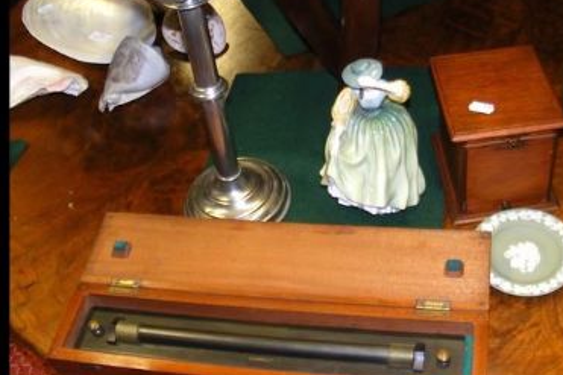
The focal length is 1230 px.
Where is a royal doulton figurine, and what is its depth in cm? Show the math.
Pixel: (372, 143)
Endpoints: (364, 58), (378, 213)
Size in the image = sqrt((378 - 364)^2 + (213 - 58)^2) = 156 px
Actual size: about 17.3 cm
Depth = focal length * actual size / size in the image = 1230 * 17.3 / 156 = 136.4 cm
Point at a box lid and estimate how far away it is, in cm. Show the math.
Pixel: (292, 261)
Endpoints: (94, 249), (489, 271)
Size in the image = sqrt((489 - 94)^2 + (271 - 249)^2) = 396 px
Actual size: about 41.9 cm
Depth = focal length * actual size / size in the image = 1230 * 41.9 / 396 = 130.1 cm
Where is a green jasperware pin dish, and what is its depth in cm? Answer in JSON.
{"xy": [530, 252], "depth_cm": 135.5}
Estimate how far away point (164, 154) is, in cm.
153.7
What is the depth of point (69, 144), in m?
1.560
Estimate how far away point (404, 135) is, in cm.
136.6
